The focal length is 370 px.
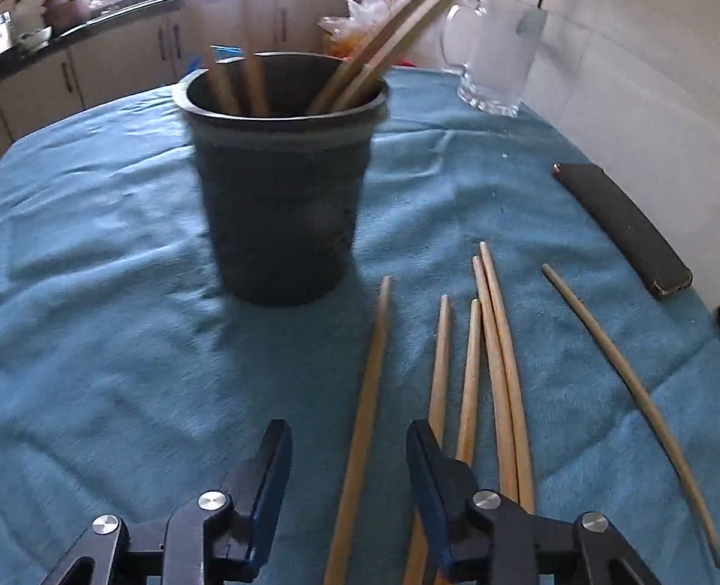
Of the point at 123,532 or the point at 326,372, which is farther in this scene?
the point at 326,372

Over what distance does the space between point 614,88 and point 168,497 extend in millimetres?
658

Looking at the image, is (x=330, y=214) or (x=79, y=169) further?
(x=79, y=169)

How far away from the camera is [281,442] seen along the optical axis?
0.107m

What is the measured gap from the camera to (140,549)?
54 millimetres

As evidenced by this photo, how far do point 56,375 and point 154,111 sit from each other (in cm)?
31.0

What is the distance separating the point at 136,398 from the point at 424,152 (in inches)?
10.63

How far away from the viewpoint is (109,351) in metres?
0.152

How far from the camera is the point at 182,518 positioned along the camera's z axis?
0.203ft

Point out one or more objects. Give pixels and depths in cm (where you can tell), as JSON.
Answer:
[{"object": "blue cloth", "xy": [84, 326], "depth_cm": 15.8}, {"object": "dark utensil cup", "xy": [281, 187], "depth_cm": 12.3}, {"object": "glass jug", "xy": [497, 60]}]

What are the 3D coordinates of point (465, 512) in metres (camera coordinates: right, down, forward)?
(0.024, 0.048, 0.069)

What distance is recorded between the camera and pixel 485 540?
6.0cm

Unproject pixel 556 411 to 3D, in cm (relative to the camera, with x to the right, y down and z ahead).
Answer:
(10.0, 5.7, 15.9)

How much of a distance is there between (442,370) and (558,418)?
6.7 cm

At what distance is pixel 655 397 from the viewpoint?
0.169 metres

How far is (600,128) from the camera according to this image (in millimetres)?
439

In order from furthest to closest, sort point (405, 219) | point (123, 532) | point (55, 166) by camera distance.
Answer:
point (55, 166)
point (405, 219)
point (123, 532)

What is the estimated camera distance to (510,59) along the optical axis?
337 millimetres
